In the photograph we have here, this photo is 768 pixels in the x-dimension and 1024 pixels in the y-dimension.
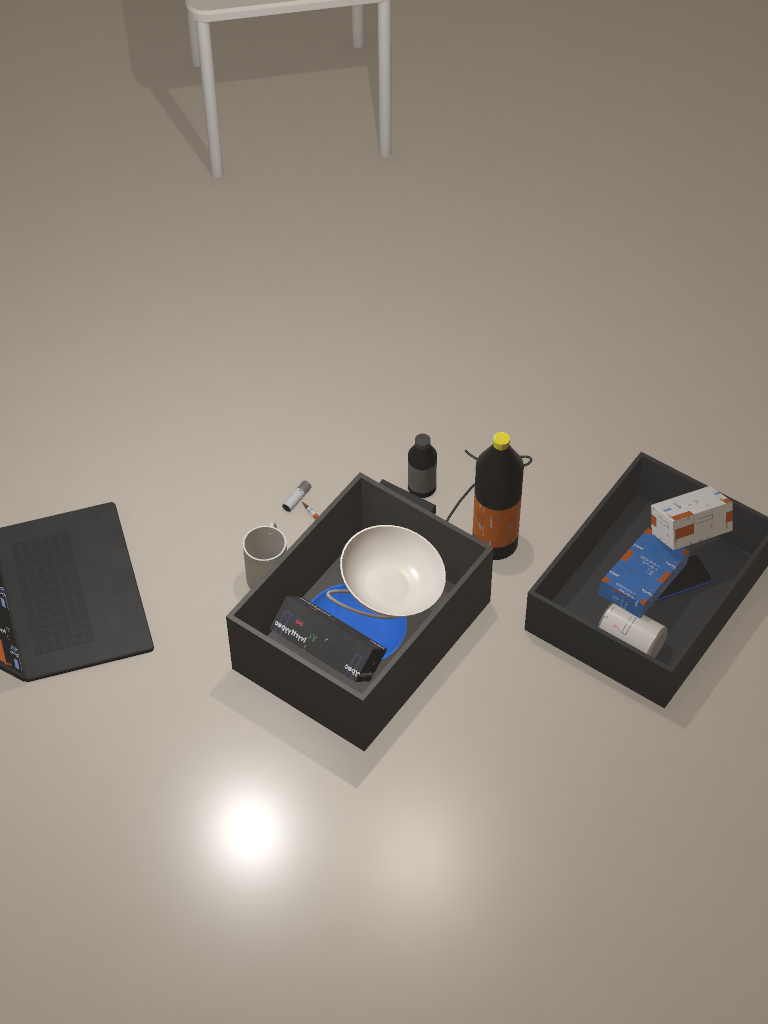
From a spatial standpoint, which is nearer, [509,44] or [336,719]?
[336,719]

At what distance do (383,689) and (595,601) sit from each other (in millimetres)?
497

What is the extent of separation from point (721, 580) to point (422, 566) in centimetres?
58.3

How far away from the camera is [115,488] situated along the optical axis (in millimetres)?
3934

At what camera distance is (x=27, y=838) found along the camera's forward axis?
3.469 metres

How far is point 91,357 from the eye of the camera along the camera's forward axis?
414.3 cm

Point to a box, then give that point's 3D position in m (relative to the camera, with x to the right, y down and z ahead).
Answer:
(642, 574), at (0.472, 0.114, 3.667)

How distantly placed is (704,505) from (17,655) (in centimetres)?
128.8

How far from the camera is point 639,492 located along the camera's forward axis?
3.905 meters

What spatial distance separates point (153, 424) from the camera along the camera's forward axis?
403.3cm

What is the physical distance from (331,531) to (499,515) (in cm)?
31.3

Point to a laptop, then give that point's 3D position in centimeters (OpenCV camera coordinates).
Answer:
[68, 595], at (-59.1, 15.7, 376.4)

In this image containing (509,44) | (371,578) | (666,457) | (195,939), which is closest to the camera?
(195,939)

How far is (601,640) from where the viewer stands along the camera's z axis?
3.591 m

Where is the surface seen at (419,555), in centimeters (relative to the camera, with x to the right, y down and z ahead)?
(6.5, 7.9, 365.6)

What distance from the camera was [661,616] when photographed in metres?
3.738

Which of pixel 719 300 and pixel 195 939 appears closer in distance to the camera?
pixel 195 939

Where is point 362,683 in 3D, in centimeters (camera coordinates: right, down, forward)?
(-3.9, 31.2, 365.3)

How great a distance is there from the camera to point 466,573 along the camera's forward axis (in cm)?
359.5
